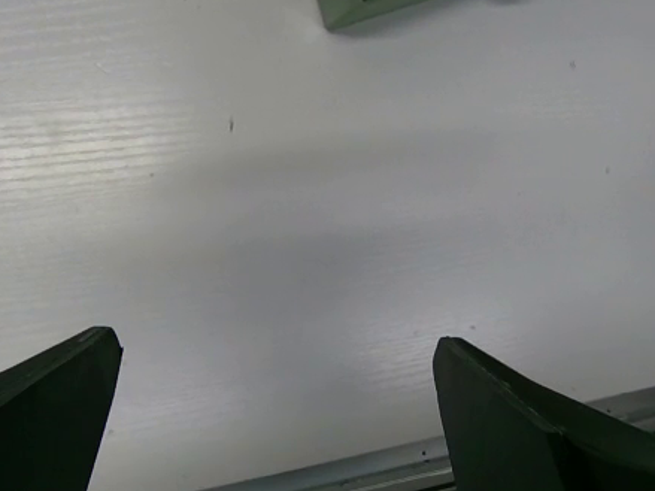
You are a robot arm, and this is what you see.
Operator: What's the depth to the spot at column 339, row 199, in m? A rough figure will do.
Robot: roughly 0.30 metres
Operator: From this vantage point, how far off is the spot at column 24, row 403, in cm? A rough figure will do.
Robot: roughly 10 centimetres
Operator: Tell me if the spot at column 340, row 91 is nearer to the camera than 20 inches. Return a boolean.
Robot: true
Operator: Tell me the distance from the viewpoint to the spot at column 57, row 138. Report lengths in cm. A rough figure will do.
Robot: roughly 26 centimetres
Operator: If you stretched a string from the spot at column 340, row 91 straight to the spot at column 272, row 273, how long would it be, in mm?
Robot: roughly 96 millimetres
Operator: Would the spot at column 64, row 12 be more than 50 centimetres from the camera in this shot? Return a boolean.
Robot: false
